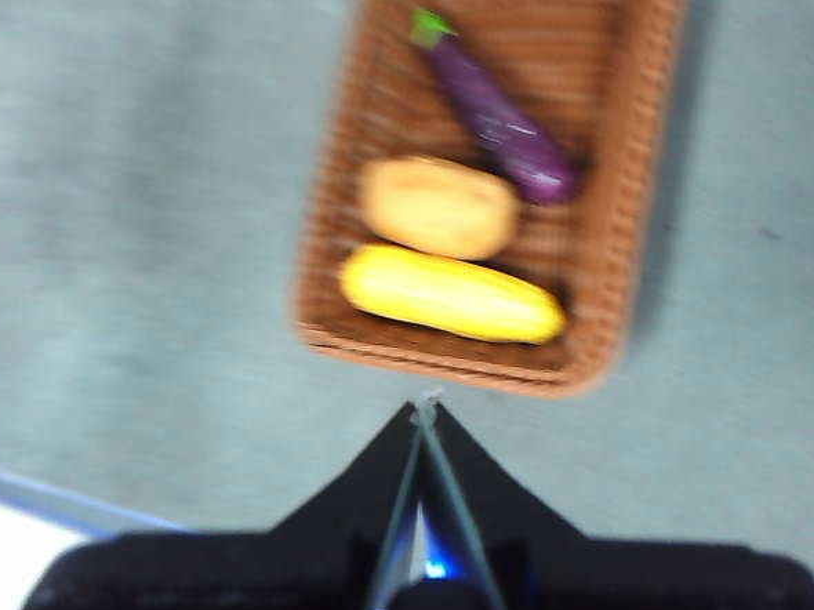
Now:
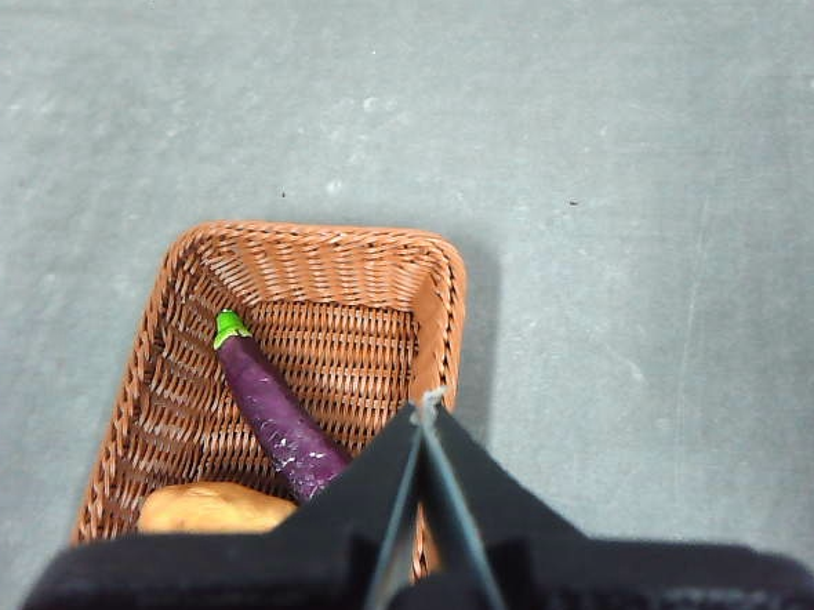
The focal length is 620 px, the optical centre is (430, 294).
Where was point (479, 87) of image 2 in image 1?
out of view
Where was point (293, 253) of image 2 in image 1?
out of view
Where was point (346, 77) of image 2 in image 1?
out of view
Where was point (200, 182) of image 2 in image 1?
out of view
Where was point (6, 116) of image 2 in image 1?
out of view
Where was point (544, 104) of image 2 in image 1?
out of view
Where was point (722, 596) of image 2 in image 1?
on the gripper
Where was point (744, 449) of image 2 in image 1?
out of view
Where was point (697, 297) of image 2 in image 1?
out of view
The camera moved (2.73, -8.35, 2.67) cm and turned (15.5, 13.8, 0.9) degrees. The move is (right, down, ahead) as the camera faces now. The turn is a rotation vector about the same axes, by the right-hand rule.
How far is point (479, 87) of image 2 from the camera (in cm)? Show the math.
Match in image 1: out of view, so can't triangulate
Estimated depth ≈ 51.6 cm
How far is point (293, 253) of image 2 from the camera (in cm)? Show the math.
Match in image 1: out of view, so can't triangulate
Estimated depth ≈ 40.4 cm
